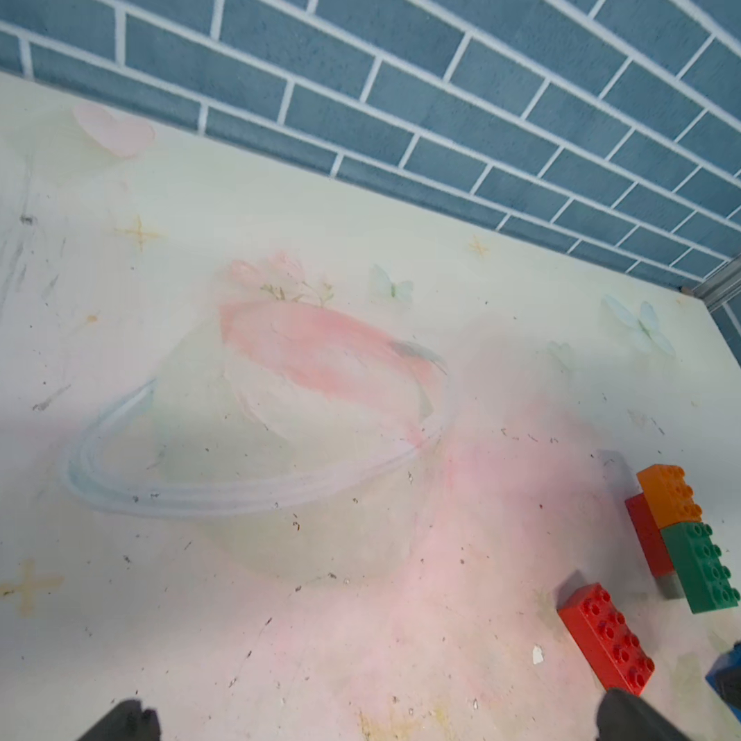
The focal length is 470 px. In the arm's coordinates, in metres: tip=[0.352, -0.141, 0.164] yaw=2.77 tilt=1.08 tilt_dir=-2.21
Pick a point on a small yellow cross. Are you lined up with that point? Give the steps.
Small yellow cross: at (32, 584)
Going straight down, the gripper lands at: (226, 726)
Error right in the image ≈ -0.090 m
Error up in the image ≈ 0.049 m
Image right, in the arm's axes = (cos(yaw), sin(yaw)) = (cos(2.77), sin(2.77)) = (-0.932, 0.363)
Image up, in the arm's axes = (-sin(yaw), cos(yaw)) = (-0.363, -0.932)
Move = error right * image right + error up * image up = -0.090 * (-0.932, 0.363) + 0.049 * (-0.363, -0.932) = (0.066, -0.078) m
Goal = tip + move = (0.352, -0.141) + (0.066, -0.078) = (0.418, -0.219) m
Distance to move = sqrt(0.066^2 + (-0.078)^2) = 0.102 m
Lined up (within 0.02 m)? 0.102 >= 0.02, so no
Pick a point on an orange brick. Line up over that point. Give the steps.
Orange brick: at (671, 503)
Going straight down, the gripper lands at: (226, 726)
Error right in the image ≈ 0.319 m
Error up in the image ≈ 0.147 m
Image right, in the arm's axes = (cos(yaw), sin(yaw)) = (cos(2.77), sin(2.77)) = (-0.932, 0.363)
Image up, in the arm's axes = (-sin(yaw), cos(yaw)) = (-0.363, -0.932)
Move = error right * image right + error up * image up = 0.319 * (-0.932, 0.363) + 0.147 * (-0.363, -0.932) = (-0.351, -0.021) m
Goal = tip + move = (0.352, -0.141) + (-0.351, -0.021) = (0.001, -0.162) m
Distance to move = sqrt((-0.351)^2 + (-0.021)^2) = 0.352 m
Lined up already (within 0.02 m)? 0.352 >= 0.02, so no
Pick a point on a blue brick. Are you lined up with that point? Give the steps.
Blue brick: at (185, 64)
Going straight down, the gripper lands at: (226, 726)
Error right in the image ≈ -0.104 m
Error up in the image ≈ 0.406 m
Image right, in the arm's axes = (cos(yaw), sin(yaw)) = (cos(2.77), sin(2.77)) = (-0.932, 0.363)
Image up, in the arm's axes = (-sin(yaw), cos(yaw)) = (-0.363, -0.932)
Move = error right * image right + error up * image up = -0.104 * (-0.932, 0.363) + 0.406 * (-0.363, -0.932) = (-0.050, -0.416) m
Goal = tip + move = (0.352, -0.141) + (-0.050, -0.416) = (0.302, -0.557) m
Distance to move = sqrt((-0.050)^2 + (-0.416)^2) = 0.419 m
Lined up (within 0.02 m)? 0.419 >= 0.02, so no
